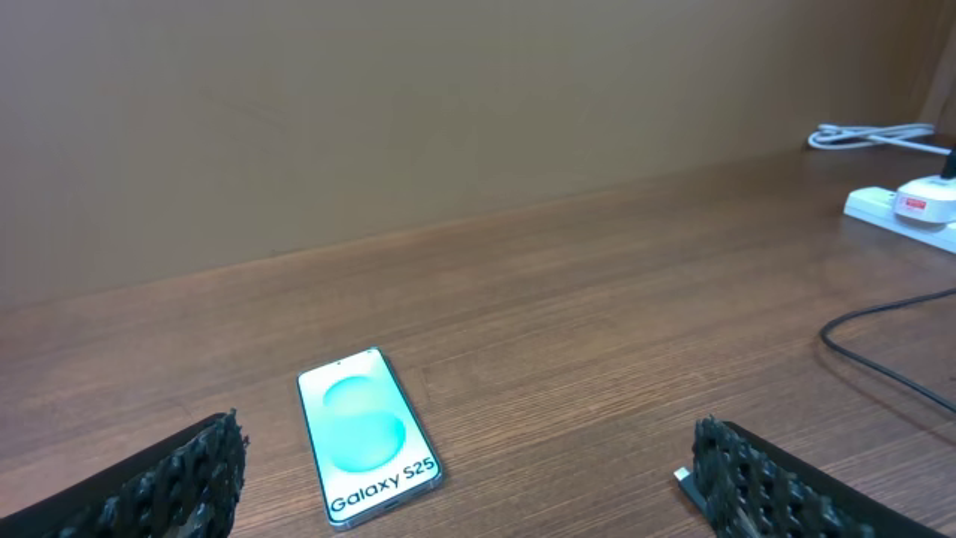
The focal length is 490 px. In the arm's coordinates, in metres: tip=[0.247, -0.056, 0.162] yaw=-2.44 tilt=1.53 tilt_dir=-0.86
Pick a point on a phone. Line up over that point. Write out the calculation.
Phone: pixel (366, 446)
Going straight down, the gripper lands: below the picture
Error right in the picture: about -0.087 m
Error up in the picture: about 0.152 m
Picture right, in the arm's axes = (cos(yaw), sin(yaw)) = (cos(-2.44), sin(-2.44)) = (-0.764, -0.645)
Picture up, in the arm's axes = (-sin(yaw), cos(yaw)) = (0.645, -0.764)
Move = error right * picture right + error up * picture up = -0.087 * (-0.764, -0.645) + 0.152 * (0.645, -0.764) = (0.165, -0.060) m
Target = tip + move = (0.247, -0.056) + (0.165, -0.060) = (0.412, -0.116) m
Distance to move = sqrt(0.165^2 + (-0.060)^2) = 0.176 m
Lined up before moving (within 0.02 m)? 0.176 >= 0.02, so no
